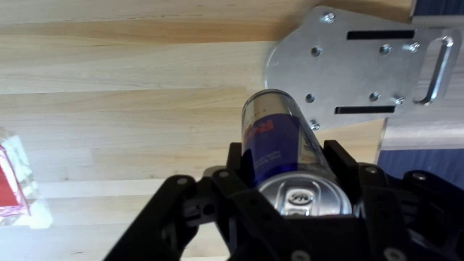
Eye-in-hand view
<question>Which of the drilled silver plate and the lid at <302, 194> is the camera farther from?</question>
<answer>the drilled silver plate</answer>
<question>Check whether the drilled silver plate measures more than 90 millimeters from side to side.</question>
<answer>yes</answer>
<question>How far back from the lens is the can in millimeters? Roughly is fine.</question>
<answer>121 millimeters</answer>
<question>So how long's the drilled silver plate in millimeters? Roughly is fine.</question>
<answer>286 millimeters</answer>
